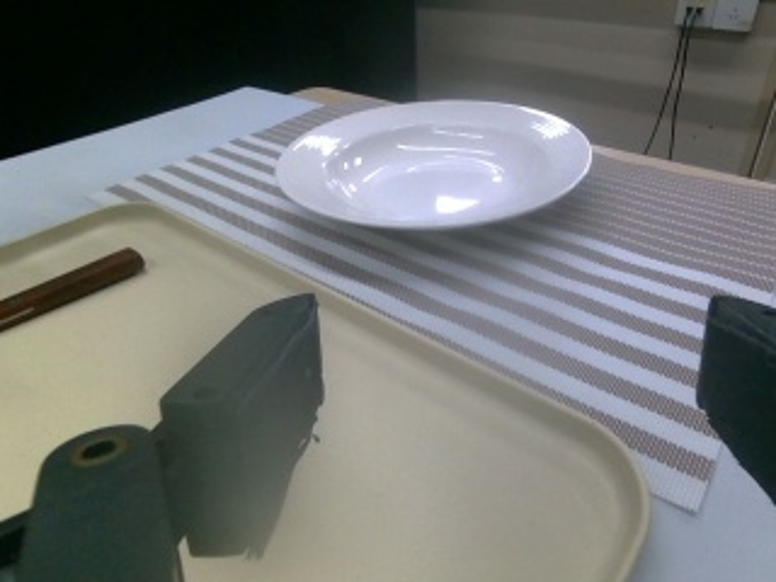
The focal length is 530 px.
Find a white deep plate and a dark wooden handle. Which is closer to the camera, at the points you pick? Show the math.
White deep plate: pixel (435, 163), depth ~ 40.7 cm
Dark wooden handle: pixel (117, 265), depth ~ 29.6 cm
Comparison: 29.6 < 40.7
Closer: dark wooden handle
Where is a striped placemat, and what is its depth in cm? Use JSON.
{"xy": [563, 292], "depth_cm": 28.3}
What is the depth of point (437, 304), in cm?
27.9
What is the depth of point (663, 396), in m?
0.224
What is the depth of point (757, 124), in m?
1.284
